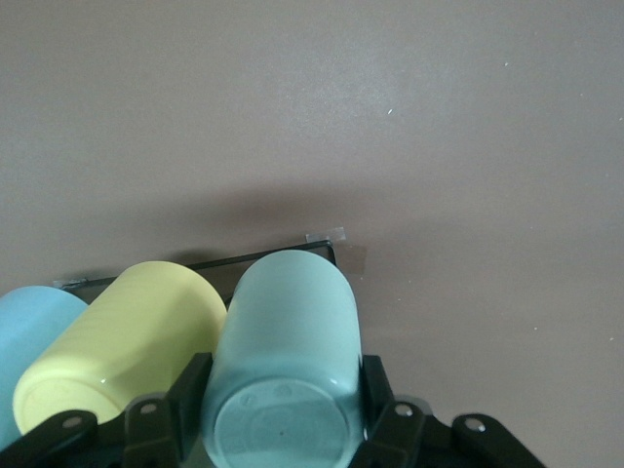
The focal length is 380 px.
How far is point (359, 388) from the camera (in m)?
0.13
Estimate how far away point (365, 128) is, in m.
0.28
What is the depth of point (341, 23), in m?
0.26
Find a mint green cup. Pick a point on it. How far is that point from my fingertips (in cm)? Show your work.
Where the fingertips would meet: pixel (289, 372), depth ~ 16.4 cm
Mint green cup: pixel (283, 362), depth ~ 12.6 cm
Ahead = object depth - fingertip depth = 12.6 - 16.4 = -3.8 cm
Right of the fingertips ~ 0.0 cm
Down from the fingertips ~ -1.7 cm
Straight-line distance = sqrt(ahead**2 + right**2 + down**2) = sqrt((-3.8)**2 + 0.0**2 + (-1.7)**2) = 4.2 cm
